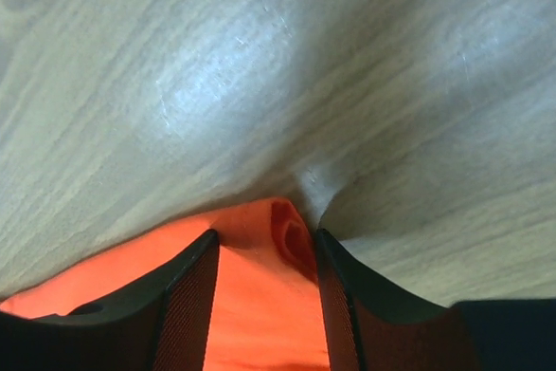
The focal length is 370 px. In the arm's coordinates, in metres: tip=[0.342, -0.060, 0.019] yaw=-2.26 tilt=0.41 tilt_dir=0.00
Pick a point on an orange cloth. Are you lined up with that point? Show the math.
Orange cloth: at (265, 365)
Going straight down, the gripper lands at: (264, 237)
Offset right in the image: about -0.004 m
Offset up in the image: about -0.091 m
Image right, in the arm's axes = (cos(yaw), sin(yaw)) = (cos(-2.26), sin(-2.26)) = (-0.636, -0.772)
Image up, in the arm's axes = (-sin(yaw), cos(yaw)) = (0.772, -0.636)
Move = offset right * image right + offset up * image up = -0.004 * (-0.636, -0.772) + (-0.091) * (0.772, -0.636) = (-0.068, 0.061) m
New position = tip + move = (0.342, -0.060) + (-0.068, 0.061) = (0.274, 0.001) m
Length of the move = sqrt((-0.068)^2 + 0.061^2) = 0.091 m
Lined up (within 0.02 m)? 0.091 >= 0.02, so no
